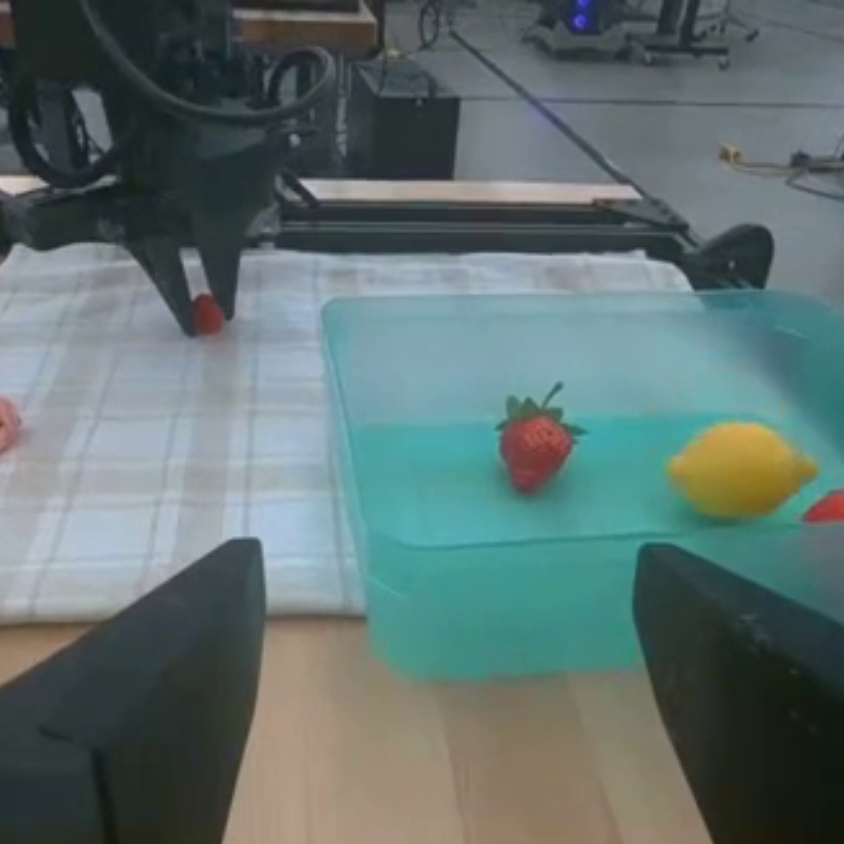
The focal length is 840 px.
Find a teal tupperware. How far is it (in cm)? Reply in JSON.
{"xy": [496, 569], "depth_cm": 26.1}
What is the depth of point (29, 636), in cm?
31.2
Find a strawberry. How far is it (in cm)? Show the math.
Position in the image: (535, 437)
Endpoints: (523, 398), (554, 475)
Size in pixels = sqrt((554 - 523)**2 + (475 - 398)**2) = 83 px
Real size ~ 3.8 cm
Distance from the camera = focal length * real size / size in pixels = 840 * 3.8 / 83 = 38.5 cm
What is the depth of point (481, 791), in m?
0.267
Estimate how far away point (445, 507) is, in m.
0.383
